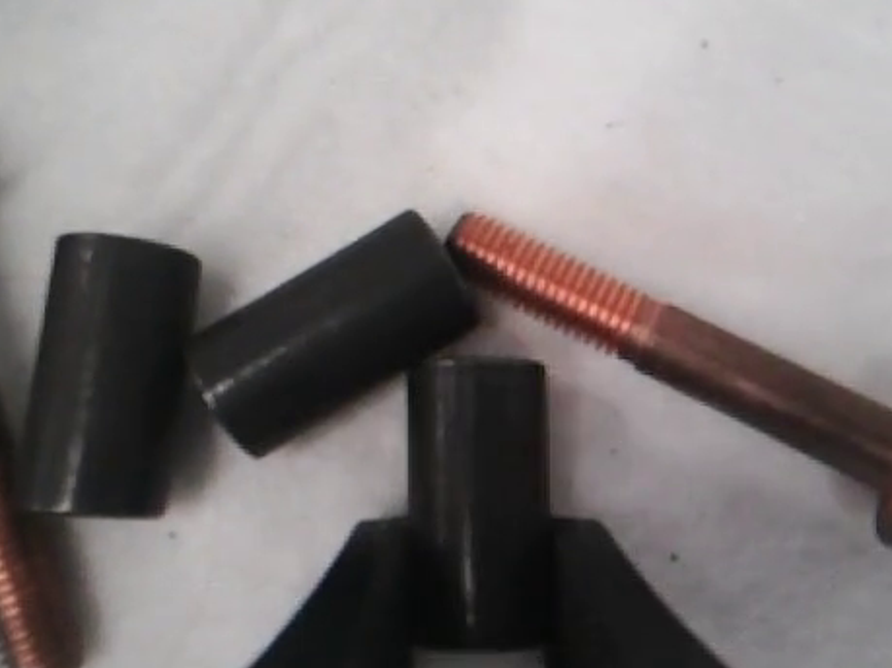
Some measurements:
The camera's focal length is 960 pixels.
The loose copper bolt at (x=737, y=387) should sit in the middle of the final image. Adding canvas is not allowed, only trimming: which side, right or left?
left

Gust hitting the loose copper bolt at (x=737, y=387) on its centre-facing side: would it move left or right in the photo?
right

